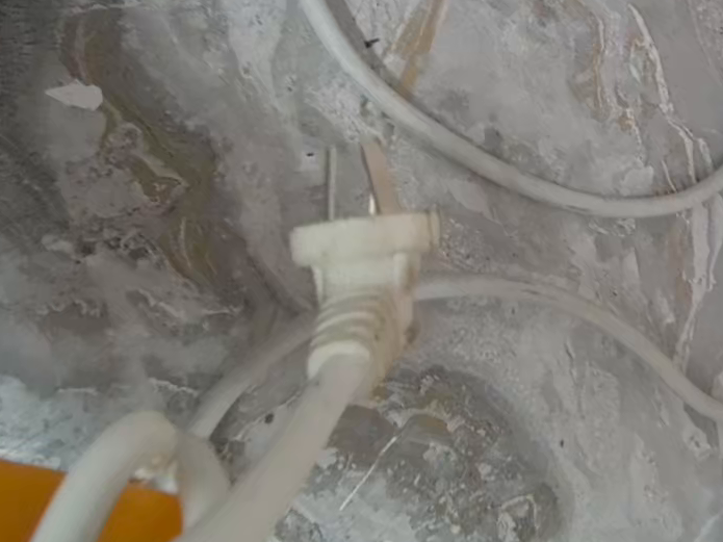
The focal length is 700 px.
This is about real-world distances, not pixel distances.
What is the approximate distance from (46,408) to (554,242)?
0.16 meters

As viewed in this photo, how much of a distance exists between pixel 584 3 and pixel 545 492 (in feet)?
0.55

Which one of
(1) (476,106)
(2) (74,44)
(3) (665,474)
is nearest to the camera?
(2) (74,44)

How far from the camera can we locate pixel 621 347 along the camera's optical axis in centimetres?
25.6

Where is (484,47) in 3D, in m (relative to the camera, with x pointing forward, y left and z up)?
(0.233, -0.042, 0.072)

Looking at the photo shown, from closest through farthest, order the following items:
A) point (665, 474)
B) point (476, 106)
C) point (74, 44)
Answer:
point (74, 44) → point (476, 106) → point (665, 474)

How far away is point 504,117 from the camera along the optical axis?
237 mm

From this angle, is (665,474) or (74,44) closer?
(74,44)

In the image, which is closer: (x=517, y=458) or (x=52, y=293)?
(x=52, y=293)

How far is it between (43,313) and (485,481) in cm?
14.3

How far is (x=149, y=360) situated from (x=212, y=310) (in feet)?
0.07

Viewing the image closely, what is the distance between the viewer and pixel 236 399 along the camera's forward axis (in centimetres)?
23.3

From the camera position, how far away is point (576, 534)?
0.856ft

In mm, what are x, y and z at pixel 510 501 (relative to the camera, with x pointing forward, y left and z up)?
(254, -55, -76)

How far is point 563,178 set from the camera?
9.59 inches

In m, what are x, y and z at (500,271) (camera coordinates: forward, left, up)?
(0.244, -0.050, 0.000)

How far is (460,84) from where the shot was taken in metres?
0.23

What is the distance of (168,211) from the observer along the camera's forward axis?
22.3 centimetres

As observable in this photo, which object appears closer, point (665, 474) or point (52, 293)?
point (52, 293)

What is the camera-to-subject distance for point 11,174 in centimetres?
21.5

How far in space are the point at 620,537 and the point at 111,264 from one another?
0.651 feet

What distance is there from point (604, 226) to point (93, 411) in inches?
6.70

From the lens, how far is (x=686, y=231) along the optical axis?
256mm
